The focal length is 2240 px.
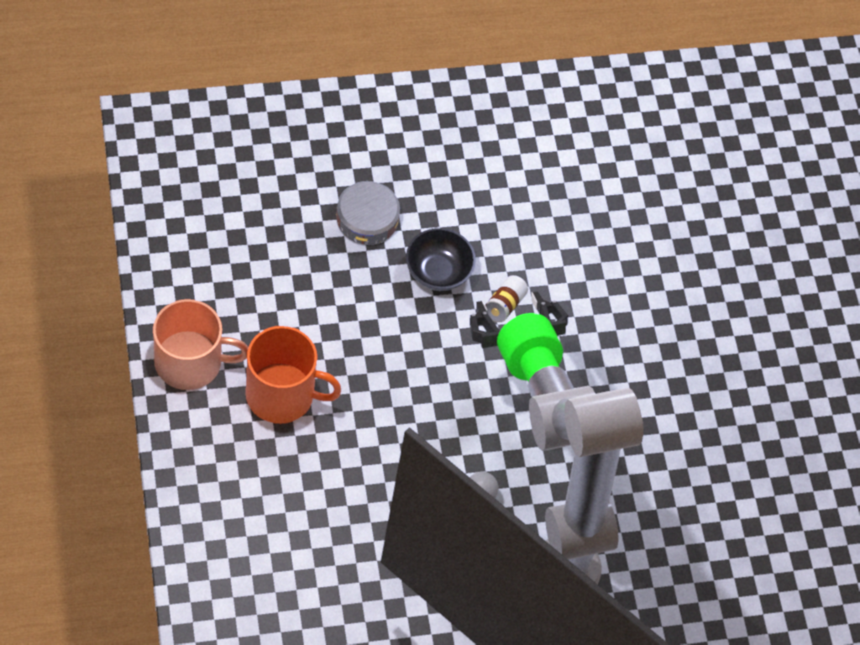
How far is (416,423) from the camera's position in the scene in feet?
9.577

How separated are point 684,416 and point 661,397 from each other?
40 mm

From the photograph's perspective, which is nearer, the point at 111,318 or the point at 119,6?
the point at 111,318

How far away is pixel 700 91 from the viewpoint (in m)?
3.214

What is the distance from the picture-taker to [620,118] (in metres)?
3.178

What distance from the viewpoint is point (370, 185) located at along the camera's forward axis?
304.6 centimetres

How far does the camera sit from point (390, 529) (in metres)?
2.608

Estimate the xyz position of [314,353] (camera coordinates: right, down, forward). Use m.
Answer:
(-0.146, 0.040, 2.839)

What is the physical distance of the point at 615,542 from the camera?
8.816 feet

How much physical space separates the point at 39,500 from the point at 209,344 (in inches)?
31.43

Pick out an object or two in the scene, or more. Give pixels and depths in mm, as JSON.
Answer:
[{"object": "battery", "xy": [506, 298], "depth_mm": 2847}, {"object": "mug", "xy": [284, 374], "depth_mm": 2931}]

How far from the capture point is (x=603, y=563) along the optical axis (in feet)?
9.344

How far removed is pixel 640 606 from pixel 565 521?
0.721 feet

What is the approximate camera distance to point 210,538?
281.6 cm

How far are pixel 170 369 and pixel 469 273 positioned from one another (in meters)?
0.424

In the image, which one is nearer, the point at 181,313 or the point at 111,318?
the point at 181,313

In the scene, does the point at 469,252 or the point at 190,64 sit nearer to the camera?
the point at 469,252

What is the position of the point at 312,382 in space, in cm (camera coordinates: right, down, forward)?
(-15.0, 7.6, 285.3)
